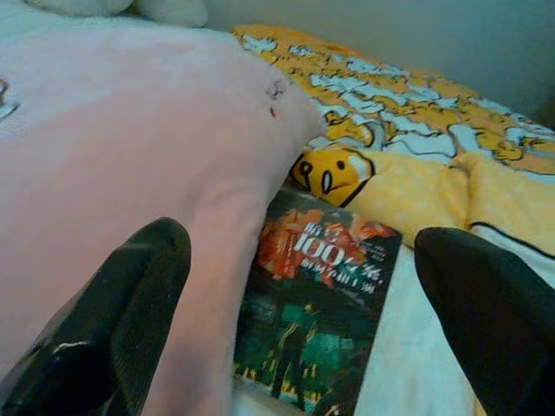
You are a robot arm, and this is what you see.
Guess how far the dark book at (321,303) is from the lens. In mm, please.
267 mm

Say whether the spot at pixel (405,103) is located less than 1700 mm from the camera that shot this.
yep

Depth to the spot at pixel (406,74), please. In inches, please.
44.0 in

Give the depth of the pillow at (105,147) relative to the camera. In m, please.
0.172 m

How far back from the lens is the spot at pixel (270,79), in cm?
32.0 cm

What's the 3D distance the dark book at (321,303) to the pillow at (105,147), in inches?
7.2 in

